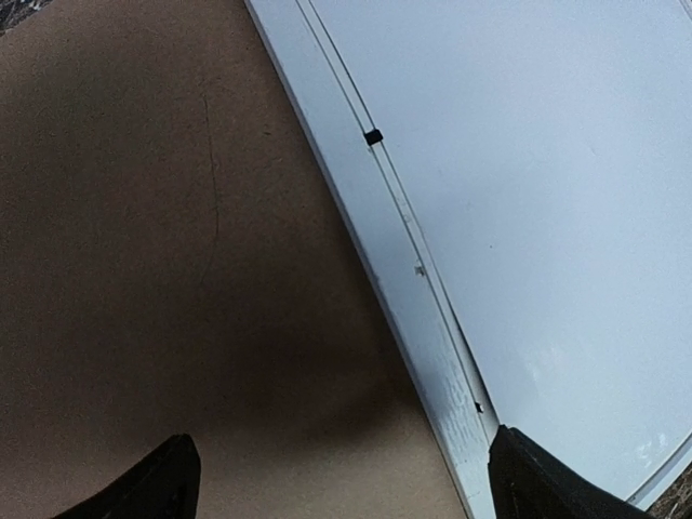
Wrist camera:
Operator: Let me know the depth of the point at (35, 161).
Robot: 11.3 centimeters
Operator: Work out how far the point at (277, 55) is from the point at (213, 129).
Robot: 3.7 centimeters
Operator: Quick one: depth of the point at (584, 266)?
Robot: 13.5 centimeters
